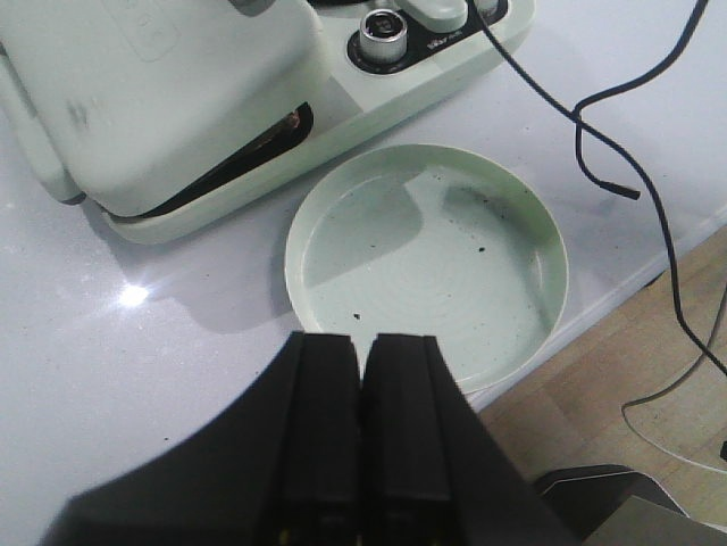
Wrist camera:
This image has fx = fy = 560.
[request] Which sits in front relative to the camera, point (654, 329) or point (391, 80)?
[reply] point (391, 80)
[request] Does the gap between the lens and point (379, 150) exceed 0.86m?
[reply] no
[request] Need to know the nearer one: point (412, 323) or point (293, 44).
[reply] point (293, 44)
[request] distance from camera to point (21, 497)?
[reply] 0.319m
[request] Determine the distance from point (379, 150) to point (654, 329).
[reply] 0.998m
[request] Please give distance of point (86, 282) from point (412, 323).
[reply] 0.222m
